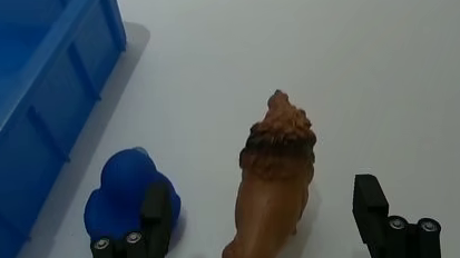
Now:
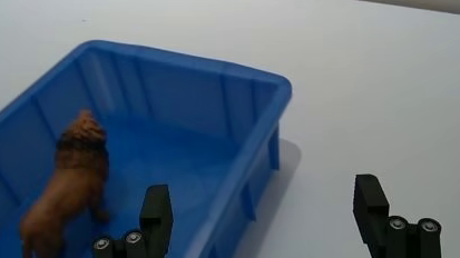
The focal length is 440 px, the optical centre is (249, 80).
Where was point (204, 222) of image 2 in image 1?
[17, 92]
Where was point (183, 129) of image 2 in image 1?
[19, 25]
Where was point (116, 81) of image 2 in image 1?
out of view
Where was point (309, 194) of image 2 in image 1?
[158, 70]
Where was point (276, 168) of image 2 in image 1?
[123, 50]
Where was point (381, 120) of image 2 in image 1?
out of view
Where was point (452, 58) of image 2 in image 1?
out of view
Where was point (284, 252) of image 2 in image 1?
[132, 126]
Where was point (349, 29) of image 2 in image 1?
out of view
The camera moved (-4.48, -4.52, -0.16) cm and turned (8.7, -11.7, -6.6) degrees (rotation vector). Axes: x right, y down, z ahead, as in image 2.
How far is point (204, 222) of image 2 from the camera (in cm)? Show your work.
Same point in image 1: (17, 92)
Lens distortion: small
With the camera's turn undone = (17, 92) rotated by (-8.7, 11.7, 6.6) degrees = (117, 136)
Parallax in x = 117 − 204 = -87 px
Pixels from centre = 117 − 249 = -132 px
Depth = (focal length × move right − pixels from centre × move ahead) / parallax = (440 × (-4.48) − (-132) × (-0.16)) / (-87) = (-1971.2 − 21.12) / (-87) = -1992.32 / (-87) = 22.9 cm
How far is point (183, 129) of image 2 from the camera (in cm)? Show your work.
Same point in image 1: (19, 25)
Lens distortion: small
With the camera's turn undone = (19, 25) rotated by (-8.7, 11.7, 6.6) degrees = (129, 75)
Parallax in x = 129 − 183 = -54 px
Pixels from centre = 129 − 249 = -120 px
Depth = (focal length × move right − pixels from centre × move ahead) / parallax = (440 × (-4.48) − (-120) × (-0.16)) / (-54) = (-1971.2 − 19.2) / (-54) = -1990.4 / (-54) = 36.9 cm
